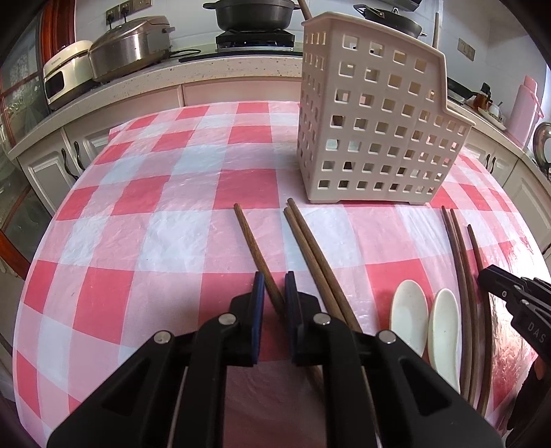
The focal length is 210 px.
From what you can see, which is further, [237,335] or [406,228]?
[406,228]

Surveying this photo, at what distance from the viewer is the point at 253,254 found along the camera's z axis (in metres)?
0.146

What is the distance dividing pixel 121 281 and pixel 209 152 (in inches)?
6.79

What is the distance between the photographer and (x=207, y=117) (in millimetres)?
312

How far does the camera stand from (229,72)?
30.3 centimetres

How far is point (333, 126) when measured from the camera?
4.87 inches

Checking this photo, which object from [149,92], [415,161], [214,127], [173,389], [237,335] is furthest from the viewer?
[149,92]

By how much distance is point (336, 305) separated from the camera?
12.1 cm

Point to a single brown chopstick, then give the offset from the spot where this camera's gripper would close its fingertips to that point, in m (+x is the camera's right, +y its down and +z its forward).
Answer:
(253, 241), offset (-0.015, -0.024, 0.021)

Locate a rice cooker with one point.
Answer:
(131,45)

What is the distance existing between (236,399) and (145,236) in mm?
138

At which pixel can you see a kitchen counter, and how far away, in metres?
(206, 69), 0.291 metres

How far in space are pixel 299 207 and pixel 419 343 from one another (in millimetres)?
139

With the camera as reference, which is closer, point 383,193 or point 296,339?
point 296,339

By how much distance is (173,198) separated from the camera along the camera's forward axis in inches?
7.12

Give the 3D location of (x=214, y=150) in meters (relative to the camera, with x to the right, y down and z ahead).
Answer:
(-0.073, -0.092, 0.237)

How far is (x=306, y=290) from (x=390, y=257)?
0.074m

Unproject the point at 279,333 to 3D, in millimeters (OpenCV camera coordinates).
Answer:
(3, 62, 112)

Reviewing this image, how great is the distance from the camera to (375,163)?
0.147m

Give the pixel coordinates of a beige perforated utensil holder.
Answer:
[375,116]

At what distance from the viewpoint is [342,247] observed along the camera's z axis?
15.2 centimetres
